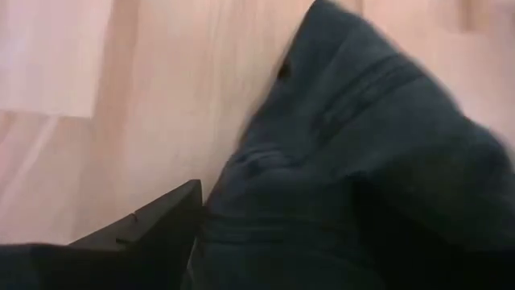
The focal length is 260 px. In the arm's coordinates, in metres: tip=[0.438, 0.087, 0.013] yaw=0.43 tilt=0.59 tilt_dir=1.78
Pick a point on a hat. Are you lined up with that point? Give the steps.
Hat: pixel (370, 161)
Going straight down, the gripper lands at: (281, 191)
Gap right in the picture ≈ 0.027 m
Gap up in the picture ≈ 0.009 m
Picture right, in the arm's axes = (cos(yaw), sin(yaw)) = (cos(0.43), sin(0.43)) = (0.909, 0.417)
Picture up, in the arm's axes = (-sin(yaw), cos(yaw)) = (-0.417, 0.909)
Move = gap right · picture right + gap up · picture up = 0.027 · (0.909, 0.417) + 0.009 · (-0.417, 0.909) = (0.021, 0.019) m
Target = tip + move = (0.438, 0.087) + (0.021, 0.019) = (0.459, 0.106) m
Length of the move = √(0.021² + 0.019²) = 0.028 m
Lined up (within 0.02 m)? 0.028 ≥ 0.02, so no
